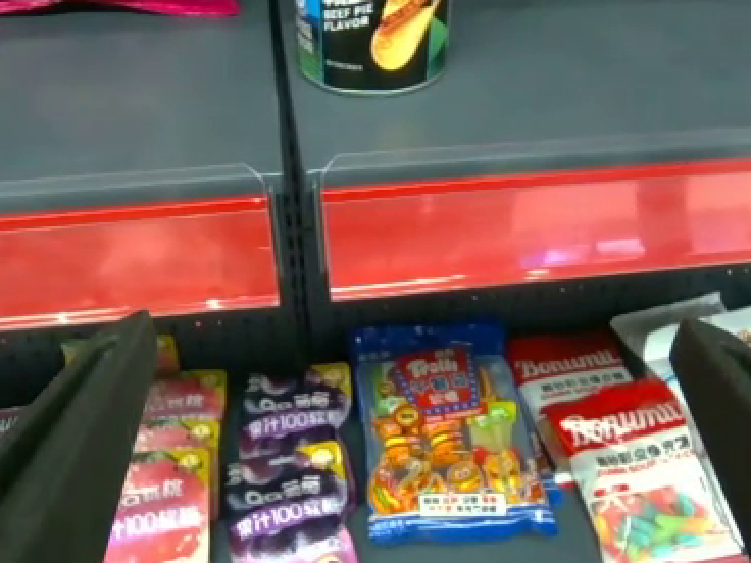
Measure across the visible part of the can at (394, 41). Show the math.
Physical span: about 6.1 cm
Opposite edges: (298, 41), (447, 41)
Span in the image = 447 - 298 = 149 px
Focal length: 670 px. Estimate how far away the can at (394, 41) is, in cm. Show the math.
Depth = focal length * physical span / span in the image = 670 * 6.1 / 149 = 27.4 cm
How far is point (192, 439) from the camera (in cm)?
62.4
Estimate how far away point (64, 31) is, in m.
0.328
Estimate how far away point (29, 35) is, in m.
0.326
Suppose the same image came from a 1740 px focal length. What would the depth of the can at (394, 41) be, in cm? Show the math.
Depth = focal length * physical span / span in the image = 1740 * 6.1 / 149 = 71.2 cm
